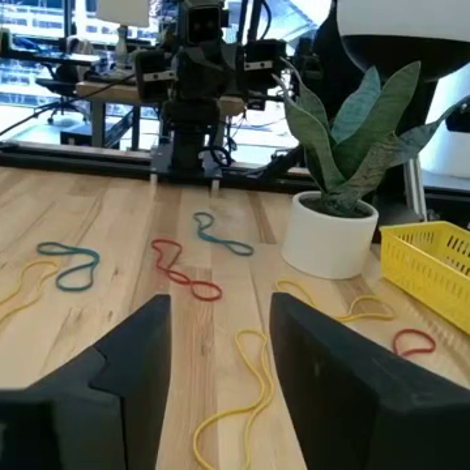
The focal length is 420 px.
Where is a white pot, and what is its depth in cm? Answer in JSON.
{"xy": [328, 240], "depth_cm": 46.4}
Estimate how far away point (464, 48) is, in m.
0.492
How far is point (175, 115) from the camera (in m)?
0.679
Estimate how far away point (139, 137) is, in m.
3.035
